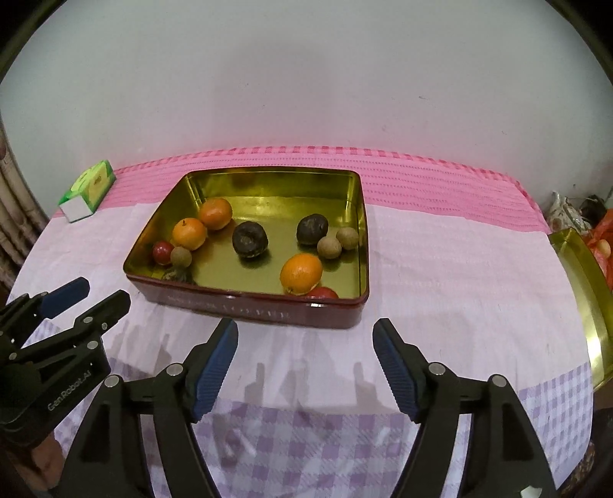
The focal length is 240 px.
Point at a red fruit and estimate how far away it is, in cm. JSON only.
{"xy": [163, 248], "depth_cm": 23.4}
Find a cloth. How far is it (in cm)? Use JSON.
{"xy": [305, 417], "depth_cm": 15.5}
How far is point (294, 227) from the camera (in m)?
0.280
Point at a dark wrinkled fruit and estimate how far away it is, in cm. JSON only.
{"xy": [249, 241], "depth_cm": 24.0}
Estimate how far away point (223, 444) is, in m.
0.138
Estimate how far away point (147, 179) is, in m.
0.384
